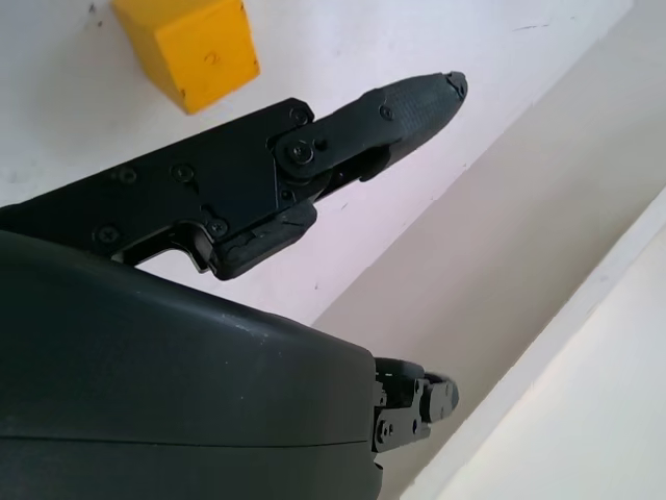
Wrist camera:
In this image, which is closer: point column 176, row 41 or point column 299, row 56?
Point column 176, row 41.

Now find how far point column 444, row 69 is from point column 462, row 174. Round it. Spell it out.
Twenty-seven centimetres.

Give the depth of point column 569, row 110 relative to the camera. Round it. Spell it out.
Seventy-three centimetres.

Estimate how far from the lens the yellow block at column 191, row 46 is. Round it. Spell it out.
Nineteen centimetres.

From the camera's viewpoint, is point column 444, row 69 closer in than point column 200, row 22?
No.

